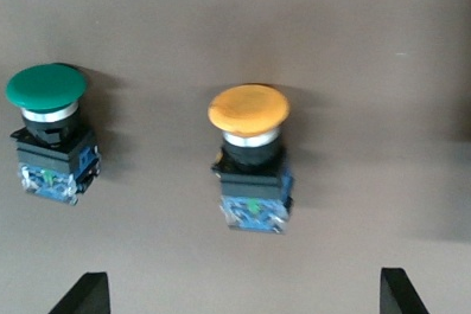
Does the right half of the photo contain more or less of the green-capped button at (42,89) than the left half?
less
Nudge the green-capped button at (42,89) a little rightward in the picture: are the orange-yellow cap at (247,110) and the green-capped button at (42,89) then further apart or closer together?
closer together
